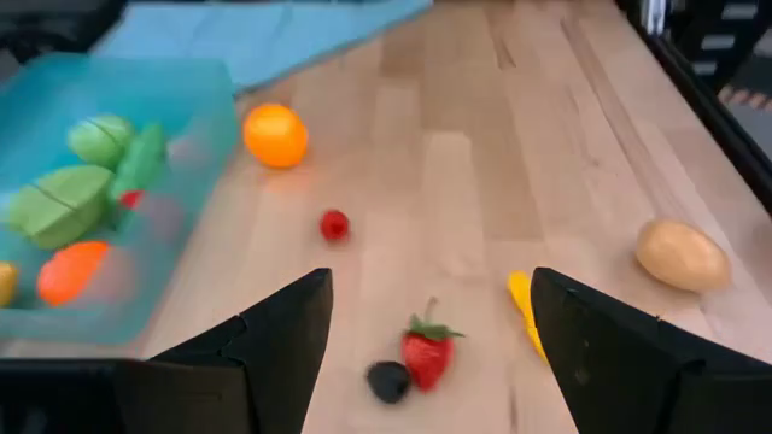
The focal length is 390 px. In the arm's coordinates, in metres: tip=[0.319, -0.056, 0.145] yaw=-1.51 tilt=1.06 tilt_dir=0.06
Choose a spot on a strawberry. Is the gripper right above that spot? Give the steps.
Strawberry: at (425, 353)
Where the gripper would land: (407, 429)
Error right in the image ≈ 0.010 m
Error up in the image ≈ 0.035 m
Image right, in the arm's axes = (cos(yaw), sin(yaw)) = (cos(-1.51), sin(-1.51)) = (0.061, -0.998)
Image up, in the arm's axes = (-sin(yaw), cos(yaw)) = (0.998, 0.061)
Move = error right × image right + error up × image up = 0.010 × (0.061, -0.998) + 0.035 × (0.998, 0.061) = (0.036, -0.008) m
Goal = tip + move = (0.319, -0.056) + (0.036, -0.008) = (0.355, -0.064) m
Distance to move = √(0.036² + (-0.008)²) = 0.037 m
Lined up (within 0.02 m)? 0.037 ≥ 0.02, so no
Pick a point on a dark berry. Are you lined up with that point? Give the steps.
Dark berry: at (386, 380)
Where the gripper would land: (407, 429)
Error right in the image ≈ -0.013 m
Error up in the image ≈ 0.024 m
Image right, in the arm's axes = (cos(yaw), sin(yaw)) = (cos(-1.51), sin(-1.51)) = (0.061, -0.998)
Image up, in the arm's axes = (-sin(yaw), cos(yaw)) = (0.998, 0.061)
Move = error right × image right + error up × image up = -0.013 × (0.061, -0.998) + 0.024 × (0.998, 0.061) = (0.023, 0.014) m
Goal = tip + move = (0.319, -0.056) + (0.023, 0.014) = (0.342, -0.042) m
Distance to move = √(0.023² + 0.014²) = 0.027 m
Lined up (within 0.02 m)? 0.027 ≥ 0.02, so no
